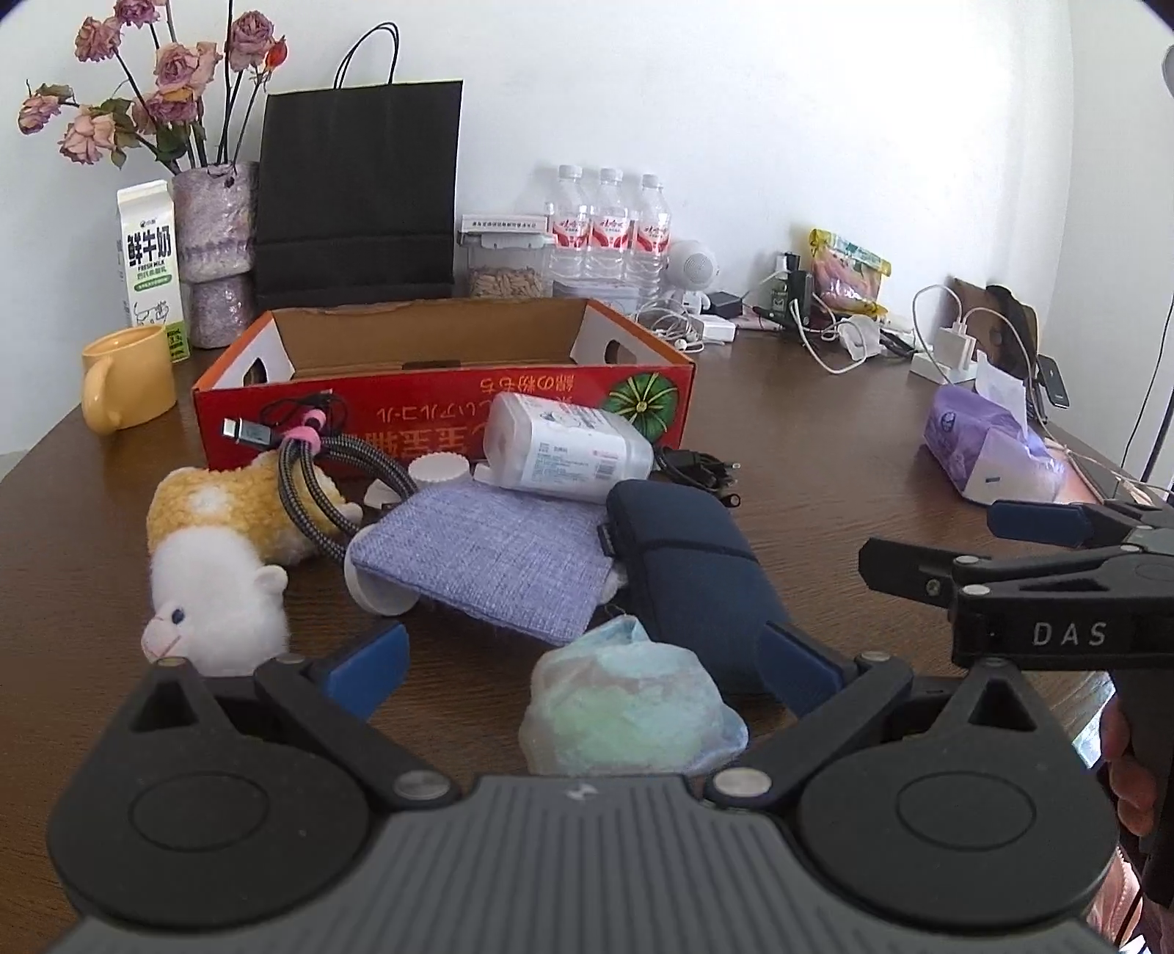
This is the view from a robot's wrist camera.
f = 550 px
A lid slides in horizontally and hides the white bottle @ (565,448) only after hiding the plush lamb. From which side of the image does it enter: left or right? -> left
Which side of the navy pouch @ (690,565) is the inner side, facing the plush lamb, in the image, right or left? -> left
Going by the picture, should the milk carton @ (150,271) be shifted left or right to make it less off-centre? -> right
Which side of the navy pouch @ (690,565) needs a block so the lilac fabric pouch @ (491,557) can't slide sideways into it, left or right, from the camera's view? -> left
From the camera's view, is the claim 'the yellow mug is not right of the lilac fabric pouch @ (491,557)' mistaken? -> no
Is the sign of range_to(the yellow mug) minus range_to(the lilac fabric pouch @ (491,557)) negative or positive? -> positive
